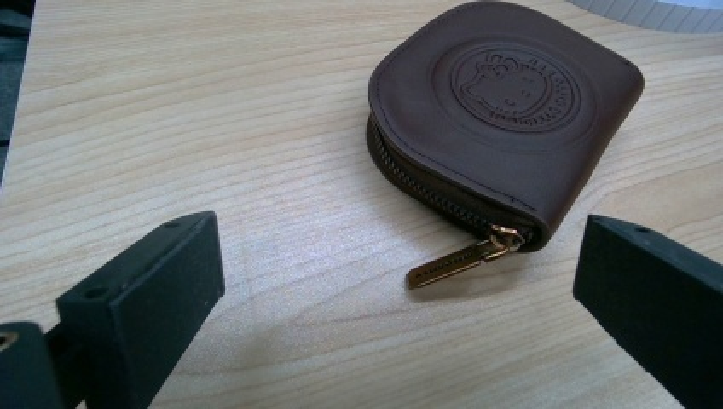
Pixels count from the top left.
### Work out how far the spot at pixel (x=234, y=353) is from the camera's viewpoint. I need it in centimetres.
Approx. 11 cm.

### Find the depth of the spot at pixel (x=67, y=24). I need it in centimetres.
Approx. 18 cm.

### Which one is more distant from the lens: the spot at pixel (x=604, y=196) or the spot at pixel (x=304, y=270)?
The spot at pixel (x=604, y=196).

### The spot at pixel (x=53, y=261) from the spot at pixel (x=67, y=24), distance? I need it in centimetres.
Approx. 13 cm.

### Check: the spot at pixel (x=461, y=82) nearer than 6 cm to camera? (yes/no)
No.

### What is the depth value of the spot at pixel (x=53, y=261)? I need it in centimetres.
Approx. 12 cm.

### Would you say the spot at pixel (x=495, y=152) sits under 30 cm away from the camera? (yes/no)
Yes.

